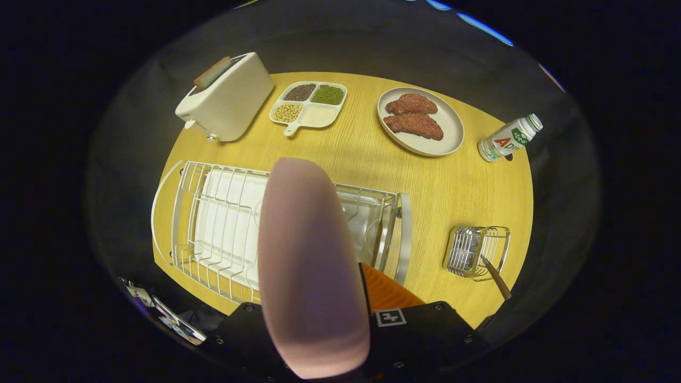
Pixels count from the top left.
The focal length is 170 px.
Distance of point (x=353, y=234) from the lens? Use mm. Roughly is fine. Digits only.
276
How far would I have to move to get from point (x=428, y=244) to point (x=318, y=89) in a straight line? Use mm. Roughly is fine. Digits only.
451
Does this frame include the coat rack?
Nope
